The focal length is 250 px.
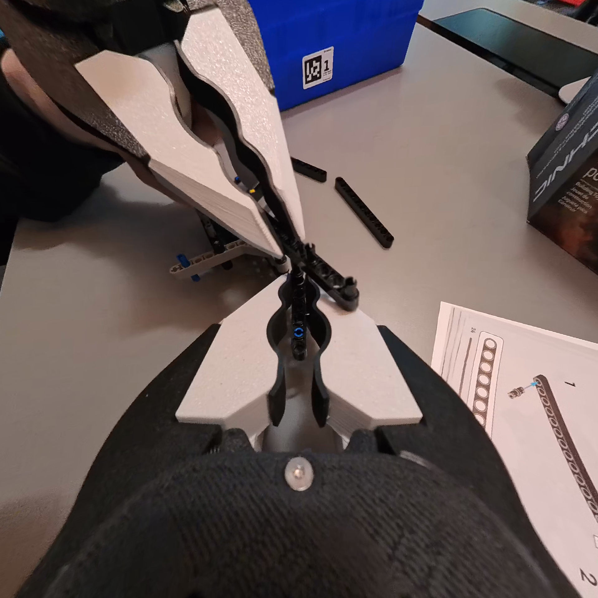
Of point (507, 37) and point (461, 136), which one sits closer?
point (461, 136)

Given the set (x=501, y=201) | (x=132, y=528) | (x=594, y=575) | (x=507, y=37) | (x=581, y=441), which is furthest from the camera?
(x=507, y=37)

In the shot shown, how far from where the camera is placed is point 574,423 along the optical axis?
5.35 inches

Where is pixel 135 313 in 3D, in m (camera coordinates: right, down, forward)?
(-0.124, 0.011, 0.191)

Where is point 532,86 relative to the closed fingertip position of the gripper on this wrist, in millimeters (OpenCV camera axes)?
(271, -232, 138)

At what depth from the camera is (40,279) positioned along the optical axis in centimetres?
21.4

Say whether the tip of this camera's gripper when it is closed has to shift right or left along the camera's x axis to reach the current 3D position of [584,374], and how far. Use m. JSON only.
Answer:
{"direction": "right", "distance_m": 0.167}

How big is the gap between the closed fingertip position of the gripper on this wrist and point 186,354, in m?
0.086

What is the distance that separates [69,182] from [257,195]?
0.178 metres

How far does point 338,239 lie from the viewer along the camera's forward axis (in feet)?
0.688

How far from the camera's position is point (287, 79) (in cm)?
28.2

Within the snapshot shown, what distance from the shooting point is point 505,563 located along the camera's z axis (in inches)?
1.56

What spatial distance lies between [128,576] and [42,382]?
20.1 centimetres

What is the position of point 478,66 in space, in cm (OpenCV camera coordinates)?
(23.1, -30.0, 32.3)

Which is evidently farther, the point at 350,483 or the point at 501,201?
the point at 501,201

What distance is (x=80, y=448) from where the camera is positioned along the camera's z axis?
0.150 m

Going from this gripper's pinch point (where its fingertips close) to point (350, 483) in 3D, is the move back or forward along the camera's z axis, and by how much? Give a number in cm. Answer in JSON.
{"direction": "back", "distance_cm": 10.4}

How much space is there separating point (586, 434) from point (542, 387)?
0.086 feet

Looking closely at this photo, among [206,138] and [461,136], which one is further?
[461,136]

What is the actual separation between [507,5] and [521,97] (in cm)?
28.4

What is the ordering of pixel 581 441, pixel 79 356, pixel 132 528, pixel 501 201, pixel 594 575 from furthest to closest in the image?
pixel 501 201 → pixel 79 356 → pixel 581 441 → pixel 594 575 → pixel 132 528

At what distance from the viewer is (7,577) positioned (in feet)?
0.410

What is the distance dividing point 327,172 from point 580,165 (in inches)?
7.12

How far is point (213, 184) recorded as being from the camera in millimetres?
104

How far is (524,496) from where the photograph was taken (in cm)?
12.2

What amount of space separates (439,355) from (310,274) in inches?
4.25

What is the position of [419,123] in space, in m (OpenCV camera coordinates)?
(0.132, -0.193, 0.276)
